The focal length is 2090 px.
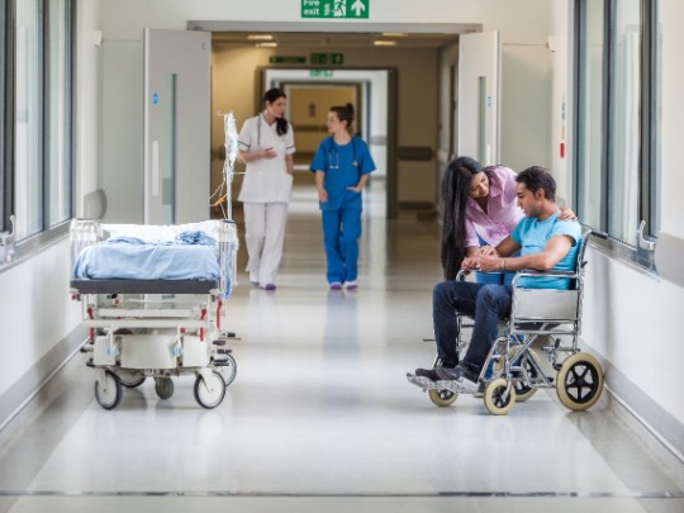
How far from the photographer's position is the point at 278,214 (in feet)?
55.6

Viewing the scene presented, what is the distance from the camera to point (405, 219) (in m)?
28.9

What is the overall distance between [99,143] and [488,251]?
5.84 metres

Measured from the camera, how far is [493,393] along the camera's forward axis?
32.0 feet

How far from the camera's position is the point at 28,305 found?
1019 cm

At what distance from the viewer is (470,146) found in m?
15.8

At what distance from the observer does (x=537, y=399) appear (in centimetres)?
1041

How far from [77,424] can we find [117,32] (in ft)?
20.9

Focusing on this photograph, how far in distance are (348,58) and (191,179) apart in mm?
14249

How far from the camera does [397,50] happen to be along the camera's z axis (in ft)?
97.0

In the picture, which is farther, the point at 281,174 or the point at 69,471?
the point at 281,174

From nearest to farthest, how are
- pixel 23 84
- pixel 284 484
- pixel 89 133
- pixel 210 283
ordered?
pixel 284 484, pixel 210 283, pixel 23 84, pixel 89 133

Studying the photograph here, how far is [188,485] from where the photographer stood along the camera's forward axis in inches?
307

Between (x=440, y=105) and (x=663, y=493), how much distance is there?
22.7 m

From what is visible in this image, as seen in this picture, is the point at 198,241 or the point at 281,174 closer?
the point at 198,241

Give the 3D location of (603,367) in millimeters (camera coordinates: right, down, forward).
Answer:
(1347, 574, 10763)

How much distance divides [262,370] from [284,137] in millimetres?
5528

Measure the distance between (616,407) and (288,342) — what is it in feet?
11.5

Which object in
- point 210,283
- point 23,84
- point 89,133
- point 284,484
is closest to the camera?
point 284,484

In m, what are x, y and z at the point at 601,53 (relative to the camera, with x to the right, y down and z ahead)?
(1.57, -1.23, 12.64)

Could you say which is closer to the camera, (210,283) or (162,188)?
(210,283)

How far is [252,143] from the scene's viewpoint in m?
16.8

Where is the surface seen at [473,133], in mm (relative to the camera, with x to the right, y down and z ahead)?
(987, -925, 15739)
